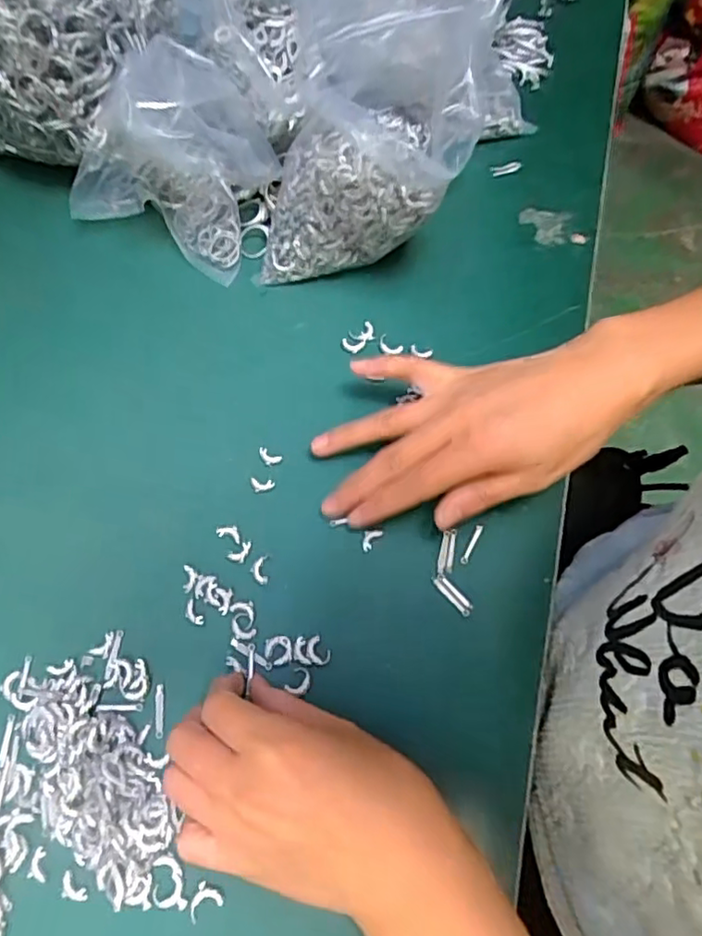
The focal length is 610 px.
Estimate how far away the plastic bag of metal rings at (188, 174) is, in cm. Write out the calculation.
Endpoints: (165, 36), (84, 220)
Real span ~ 12.9 cm
Span in pixels = sqrt((165 - 84)**2 + (220 - 36)**2) = 201 px
Distance = focal length * real span / span in pixels = 610 * 12.9 / 201 = 39.1 cm
